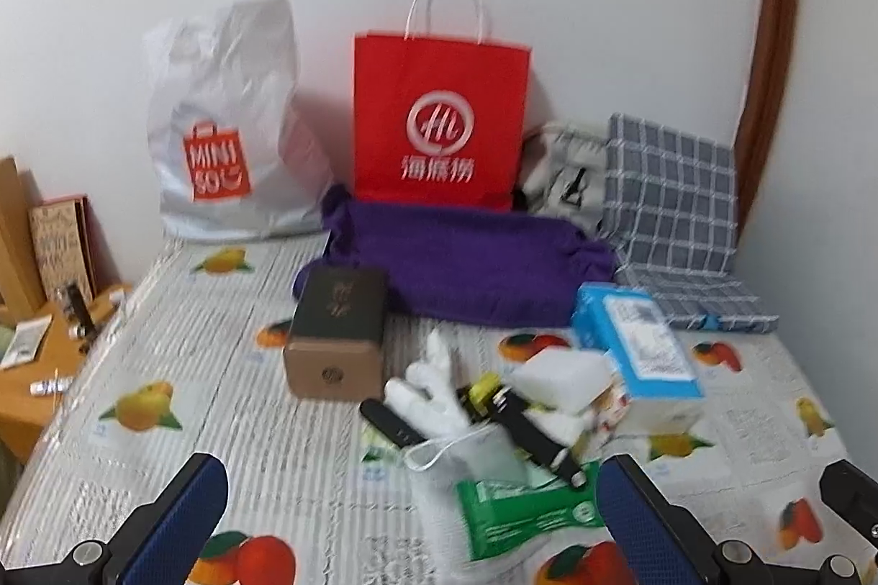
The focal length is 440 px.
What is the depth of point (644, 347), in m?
0.371
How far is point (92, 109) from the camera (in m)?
0.567
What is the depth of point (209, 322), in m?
0.445
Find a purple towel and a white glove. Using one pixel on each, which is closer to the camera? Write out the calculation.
Purple towel: pixel (464, 262), depth ≈ 56.0 cm
White glove: pixel (431, 396), depth ≈ 33.1 cm
Depths: 33.1 < 56.0
Closer: white glove
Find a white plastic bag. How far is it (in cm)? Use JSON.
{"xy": [226, 127], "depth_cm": 44.0}
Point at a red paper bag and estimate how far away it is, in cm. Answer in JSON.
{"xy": [439, 113], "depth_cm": 52.5}
